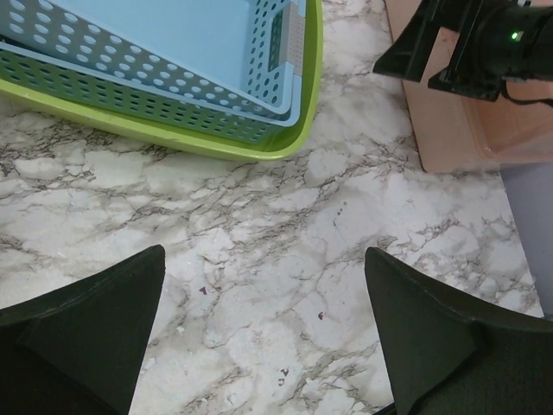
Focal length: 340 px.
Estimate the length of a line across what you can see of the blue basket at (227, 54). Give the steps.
Real size ≈ 23.1 cm
Edge pixels: (59, 58), (301, 58)
Size in pixels = 301 - 59 = 242 px
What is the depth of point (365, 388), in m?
0.434
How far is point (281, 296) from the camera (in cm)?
41.0
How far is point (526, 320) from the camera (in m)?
0.072
